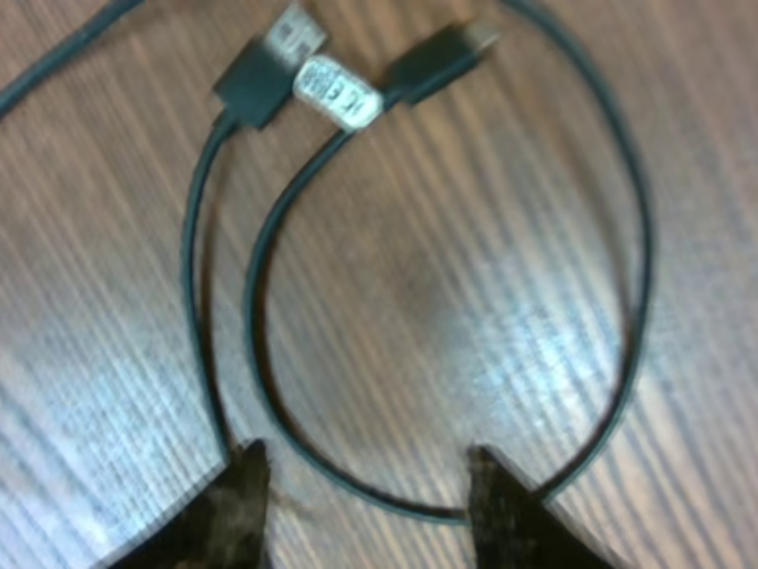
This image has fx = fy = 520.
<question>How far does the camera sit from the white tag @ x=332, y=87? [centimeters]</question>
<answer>12.9 centimetres.</answer>
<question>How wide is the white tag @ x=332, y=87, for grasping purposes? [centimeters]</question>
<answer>1.2 centimetres.</answer>
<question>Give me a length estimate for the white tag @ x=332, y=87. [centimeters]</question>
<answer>2.3 centimetres.</answer>
